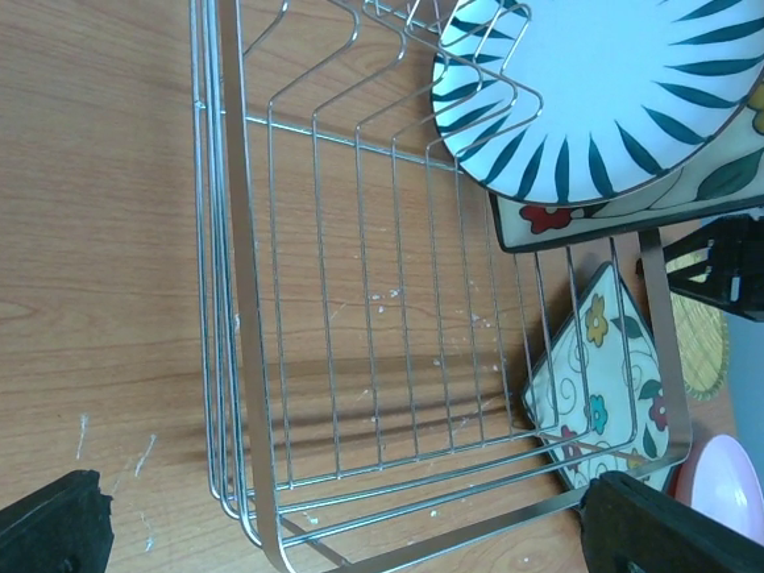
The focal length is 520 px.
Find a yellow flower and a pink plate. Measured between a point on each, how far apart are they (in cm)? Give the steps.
Yellow flower: pixel (597, 323), depth ≈ 48.4 cm
Pink plate: pixel (717, 481), depth ≈ 57.3 cm
Difference in the image plane ≈ 25.4 cm
Depth difference = 57.3 - 48.4 = 8.9 cm
Total distance = √(difference in the image plane² + depth difference²) = √(25.4² + 8.9²) = 26.9 cm
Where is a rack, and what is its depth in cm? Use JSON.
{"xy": [374, 335], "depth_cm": 33.7}
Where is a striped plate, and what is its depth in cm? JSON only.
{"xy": [638, 79], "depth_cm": 31.7}
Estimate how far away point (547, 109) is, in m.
0.34
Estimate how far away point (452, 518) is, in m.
0.35
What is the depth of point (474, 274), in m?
0.40
